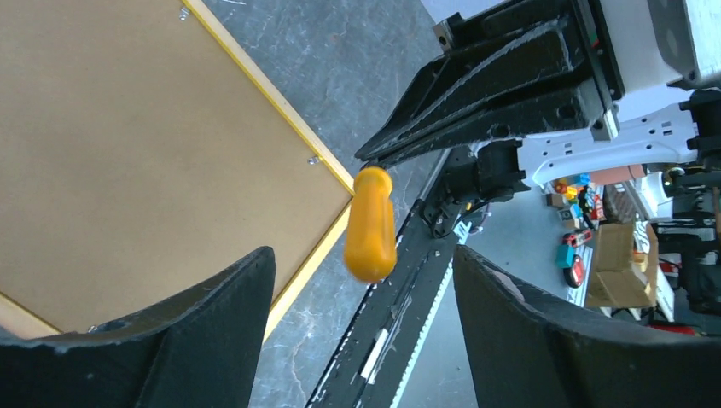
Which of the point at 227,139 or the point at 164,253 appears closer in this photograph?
the point at 164,253

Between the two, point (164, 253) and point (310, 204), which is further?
point (310, 204)

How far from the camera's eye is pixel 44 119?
0.318m

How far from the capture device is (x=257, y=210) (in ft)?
1.386

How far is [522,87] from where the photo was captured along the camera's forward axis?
0.578 feet

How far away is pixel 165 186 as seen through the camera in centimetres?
36.7

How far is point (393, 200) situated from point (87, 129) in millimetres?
386

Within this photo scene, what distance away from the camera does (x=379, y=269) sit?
123 mm

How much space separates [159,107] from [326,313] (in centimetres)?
30.0

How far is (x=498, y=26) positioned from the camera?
186 millimetres

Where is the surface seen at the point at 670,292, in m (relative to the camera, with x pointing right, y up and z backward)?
(2.544, -0.727, -2.955)

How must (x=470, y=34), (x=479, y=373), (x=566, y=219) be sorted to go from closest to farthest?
(x=479, y=373), (x=470, y=34), (x=566, y=219)

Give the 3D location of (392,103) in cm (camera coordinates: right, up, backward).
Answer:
(5.2, 16.5, -60.8)

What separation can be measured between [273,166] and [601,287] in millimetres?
2520

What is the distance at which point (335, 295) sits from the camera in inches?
18.83

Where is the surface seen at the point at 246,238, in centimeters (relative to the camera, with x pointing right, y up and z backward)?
(-12.6, -3.8, -40.8)

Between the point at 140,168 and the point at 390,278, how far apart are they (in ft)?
1.135

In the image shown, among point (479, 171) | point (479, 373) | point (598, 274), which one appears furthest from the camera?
point (598, 274)

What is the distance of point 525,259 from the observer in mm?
782

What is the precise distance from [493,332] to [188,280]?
0.340m

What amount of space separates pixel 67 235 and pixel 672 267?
160.51 inches

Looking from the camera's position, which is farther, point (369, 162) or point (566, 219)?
point (566, 219)

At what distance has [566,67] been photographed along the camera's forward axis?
15.6cm
